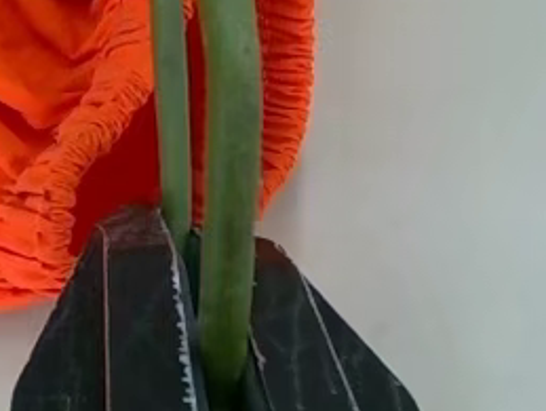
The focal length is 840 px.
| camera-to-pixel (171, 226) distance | 8.4 centimeters |
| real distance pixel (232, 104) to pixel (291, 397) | 2.4 centimeters |
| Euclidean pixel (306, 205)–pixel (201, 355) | 10.5 centimeters |
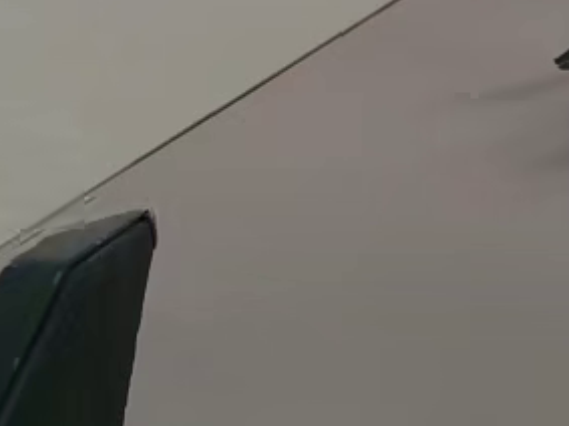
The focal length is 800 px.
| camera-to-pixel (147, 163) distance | 42.9 centimeters |
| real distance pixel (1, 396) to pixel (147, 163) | 37.0 centimeters |
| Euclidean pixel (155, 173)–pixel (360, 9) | 24.0 centimeters |
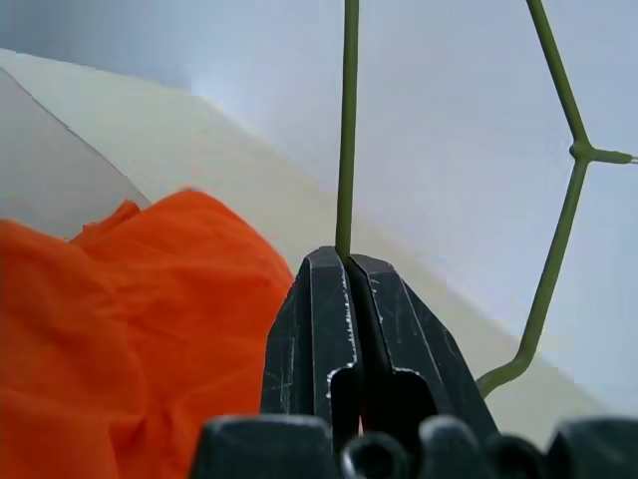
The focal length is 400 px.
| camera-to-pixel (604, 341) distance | 50.0 centimeters |
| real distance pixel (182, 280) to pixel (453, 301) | 41.4 centimeters |
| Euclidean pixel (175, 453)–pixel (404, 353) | 17.5 centimeters |
